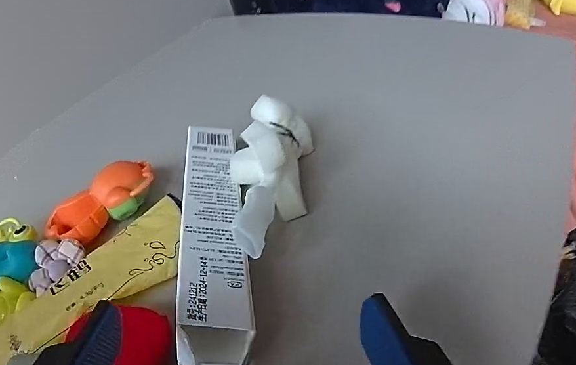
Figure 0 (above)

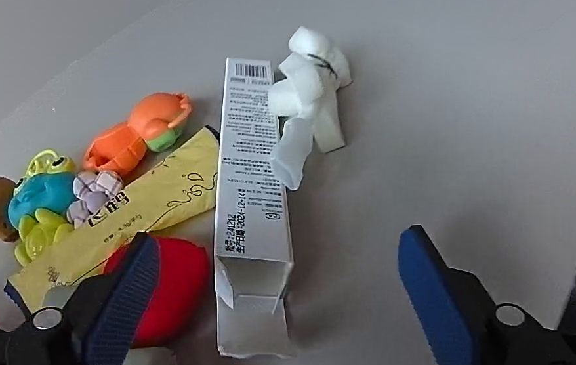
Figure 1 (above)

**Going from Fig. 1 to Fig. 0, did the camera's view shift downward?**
no

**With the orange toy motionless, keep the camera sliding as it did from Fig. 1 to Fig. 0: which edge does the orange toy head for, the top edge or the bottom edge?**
the bottom edge

